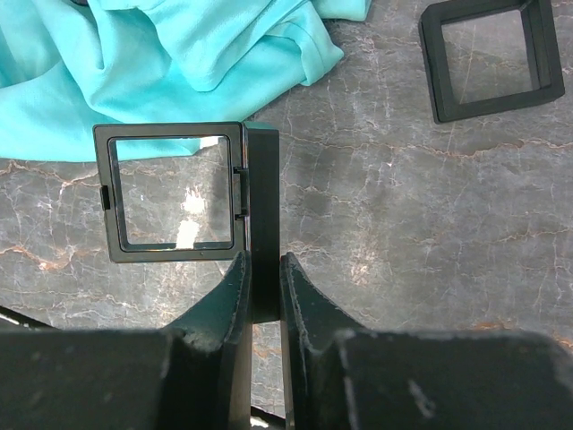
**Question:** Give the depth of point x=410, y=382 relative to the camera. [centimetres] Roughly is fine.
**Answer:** About 3 centimetres from the camera.

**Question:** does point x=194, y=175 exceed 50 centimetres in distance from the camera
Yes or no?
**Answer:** No

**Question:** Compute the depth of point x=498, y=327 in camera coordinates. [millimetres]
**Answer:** 258 millimetres.

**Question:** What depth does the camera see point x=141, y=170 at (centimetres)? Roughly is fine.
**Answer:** Around 28 centimetres.

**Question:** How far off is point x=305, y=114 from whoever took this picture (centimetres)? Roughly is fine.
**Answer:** Point x=305, y=114 sits about 27 centimetres away.

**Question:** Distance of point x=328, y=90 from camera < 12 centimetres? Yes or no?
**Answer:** No

